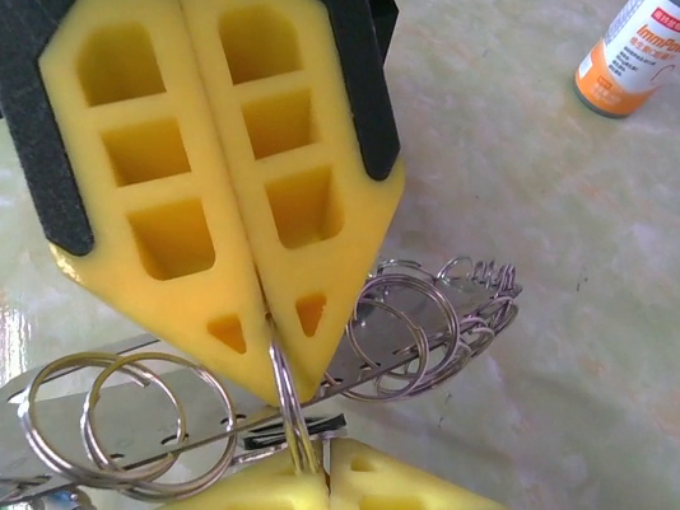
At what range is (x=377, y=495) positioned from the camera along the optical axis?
0.070m

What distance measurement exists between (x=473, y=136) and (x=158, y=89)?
0.965ft

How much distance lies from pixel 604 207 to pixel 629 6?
129 millimetres

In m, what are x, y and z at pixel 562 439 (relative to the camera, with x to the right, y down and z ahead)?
(0.111, 0.093, 0.249)

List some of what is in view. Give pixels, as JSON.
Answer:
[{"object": "keyring", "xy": [290, 405]}]

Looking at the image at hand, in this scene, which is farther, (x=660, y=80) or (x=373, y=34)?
(x=660, y=80)

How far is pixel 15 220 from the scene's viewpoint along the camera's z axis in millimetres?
249

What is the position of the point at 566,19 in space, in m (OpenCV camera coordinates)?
(0.186, -0.194, 0.421)

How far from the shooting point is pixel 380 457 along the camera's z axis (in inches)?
3.22

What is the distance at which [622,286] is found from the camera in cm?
30.1

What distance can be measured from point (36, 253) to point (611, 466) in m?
0.308

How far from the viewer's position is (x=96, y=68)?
6.7 cm

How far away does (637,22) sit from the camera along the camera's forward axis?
1.052 ft

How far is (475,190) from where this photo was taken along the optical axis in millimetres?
316

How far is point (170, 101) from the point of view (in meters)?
0.066

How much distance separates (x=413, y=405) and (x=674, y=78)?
0.357 metres

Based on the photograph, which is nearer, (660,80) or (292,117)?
(292,117)

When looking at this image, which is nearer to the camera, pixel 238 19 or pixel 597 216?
pixel 238 19
